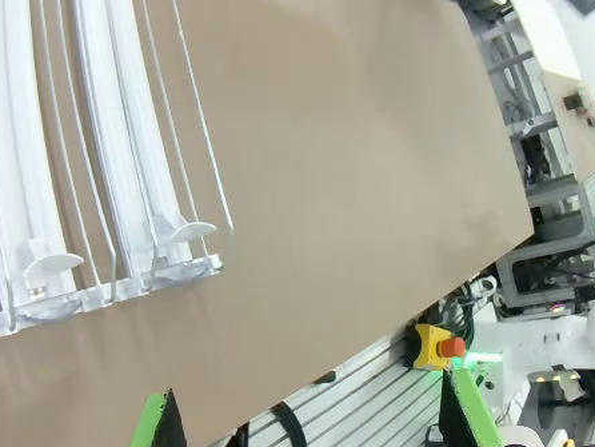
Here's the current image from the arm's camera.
how far past point [418, 208] is point [538, 418], depth-wise
roughly 2506mm
Depth of point [267, 434] from the viewer?
roughly 628mm
Give an estimate of the distance between point [418, 208] and point [375, 188].
roughly 105mm
How much more distant than point [483, 194] is point [567, 134]?
roughly 1538mm
the depth at point [375, 188]?
roughly 674mm
Quick one: depth of point [86, 71]?
roughly 411mm
